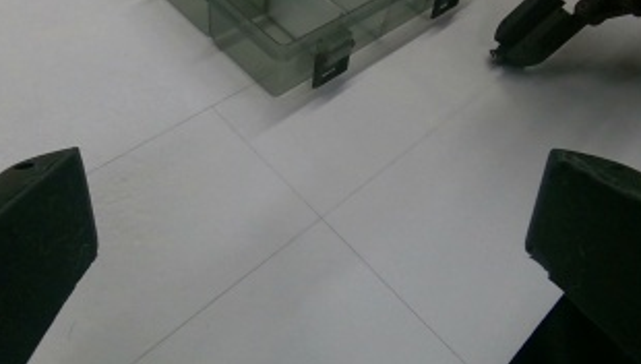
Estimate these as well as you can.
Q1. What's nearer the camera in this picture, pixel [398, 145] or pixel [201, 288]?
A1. pixel [201, 288]

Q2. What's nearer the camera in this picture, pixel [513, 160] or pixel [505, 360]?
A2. pixel [505, 360]

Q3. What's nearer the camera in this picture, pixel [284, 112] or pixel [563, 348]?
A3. pixel [563, 348]

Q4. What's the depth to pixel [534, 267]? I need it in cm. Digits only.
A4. 24.0

